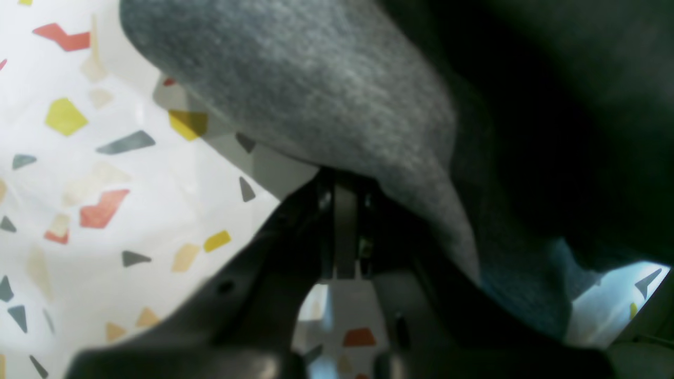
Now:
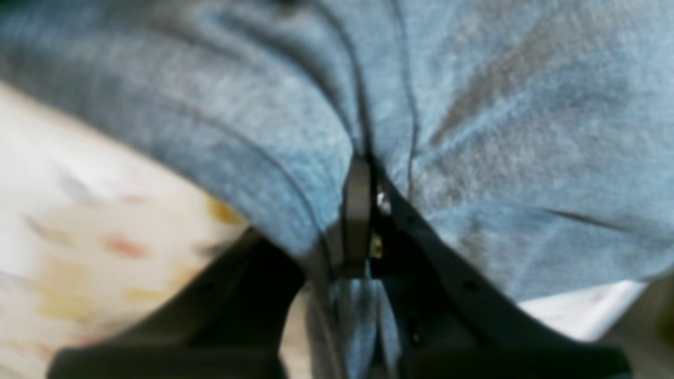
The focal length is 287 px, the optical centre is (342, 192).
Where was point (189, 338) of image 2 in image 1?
on the gripper
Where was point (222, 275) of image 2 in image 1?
on the gripper
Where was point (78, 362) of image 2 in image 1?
on the gripper
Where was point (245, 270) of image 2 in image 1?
on the gripper
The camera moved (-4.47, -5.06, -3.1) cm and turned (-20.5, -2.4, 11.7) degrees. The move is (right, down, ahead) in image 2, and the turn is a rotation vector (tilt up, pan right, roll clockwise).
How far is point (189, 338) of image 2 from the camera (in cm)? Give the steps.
In image 1: it moves with the camera, so can't triangulate
Depth by eye: about 5.0 cm
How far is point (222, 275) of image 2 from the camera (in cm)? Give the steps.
In image 1: it moves with the camera, so can't triangulate
Depth by eye: about 6.7 cm
